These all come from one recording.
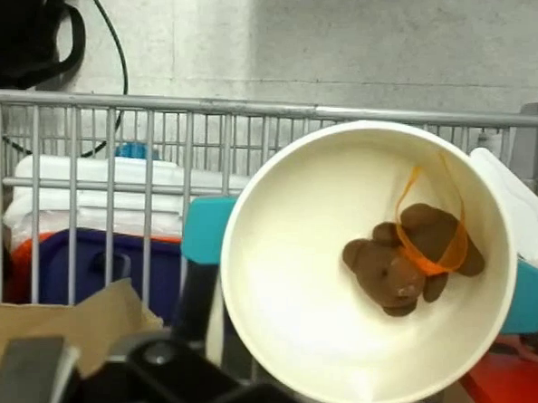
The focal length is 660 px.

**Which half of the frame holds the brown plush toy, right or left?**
right

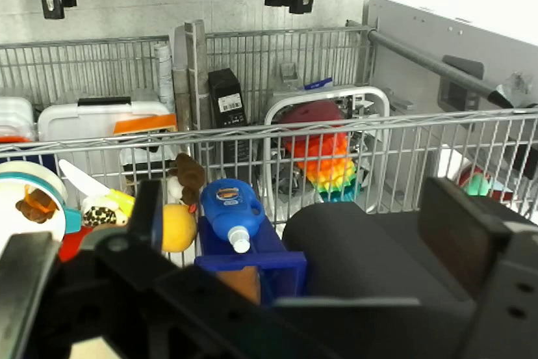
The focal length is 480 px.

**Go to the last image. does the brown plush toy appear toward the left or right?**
left

